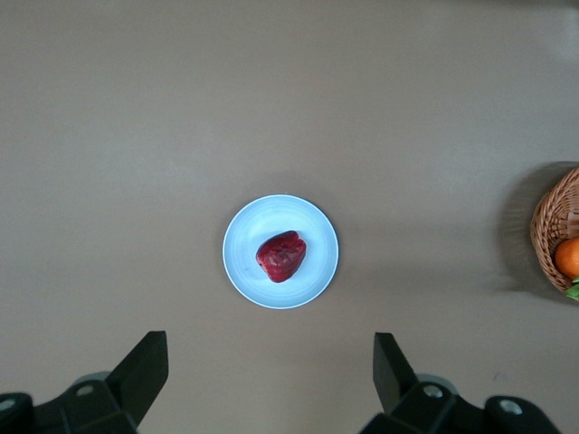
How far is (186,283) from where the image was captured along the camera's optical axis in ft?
2.081

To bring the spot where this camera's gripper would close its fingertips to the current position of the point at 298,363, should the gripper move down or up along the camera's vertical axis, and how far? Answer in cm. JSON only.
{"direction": "down", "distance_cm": 20.1}

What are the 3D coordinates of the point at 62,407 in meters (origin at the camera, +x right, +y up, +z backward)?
(-0.065, -0.053, -0.099)

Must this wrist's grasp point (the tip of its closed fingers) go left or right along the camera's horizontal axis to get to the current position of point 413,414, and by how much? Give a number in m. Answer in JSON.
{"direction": "right", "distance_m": 0.043}

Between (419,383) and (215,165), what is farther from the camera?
(215,165)

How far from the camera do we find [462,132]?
1.997 ft

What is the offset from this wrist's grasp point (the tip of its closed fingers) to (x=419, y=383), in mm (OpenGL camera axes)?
(51, 10, 53)

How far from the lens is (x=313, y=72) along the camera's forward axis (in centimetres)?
60.2

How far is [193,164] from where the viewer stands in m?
0.616

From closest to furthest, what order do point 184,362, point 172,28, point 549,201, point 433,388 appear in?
point 433,388
point 549,201
point 172,28
point 184,362

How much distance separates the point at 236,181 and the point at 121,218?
0.714ft

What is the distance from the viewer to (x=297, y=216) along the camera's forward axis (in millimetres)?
613

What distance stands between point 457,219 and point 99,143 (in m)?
0.647

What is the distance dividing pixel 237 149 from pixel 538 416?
1.880 feet

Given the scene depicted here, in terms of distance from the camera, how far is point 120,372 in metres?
0.117

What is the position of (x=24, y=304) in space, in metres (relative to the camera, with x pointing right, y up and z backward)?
(-0.492, -0.154, -0.640)

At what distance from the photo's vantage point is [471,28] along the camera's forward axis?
1.950 feet

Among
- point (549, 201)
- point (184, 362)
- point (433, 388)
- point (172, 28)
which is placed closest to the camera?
point (433, 388)

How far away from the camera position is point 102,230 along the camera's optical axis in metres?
0.627

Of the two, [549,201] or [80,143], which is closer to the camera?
[549,201]

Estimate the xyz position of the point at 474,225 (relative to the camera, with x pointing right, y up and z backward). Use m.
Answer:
(0.325, -0.008, -0.622)

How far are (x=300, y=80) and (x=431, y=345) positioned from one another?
53.2cm

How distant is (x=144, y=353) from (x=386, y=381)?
0.090 metres

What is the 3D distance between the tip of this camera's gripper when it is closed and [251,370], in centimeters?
53.3

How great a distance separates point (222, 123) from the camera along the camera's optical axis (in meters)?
0.610

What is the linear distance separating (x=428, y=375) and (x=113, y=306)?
593mm

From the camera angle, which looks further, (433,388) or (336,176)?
(336,176)
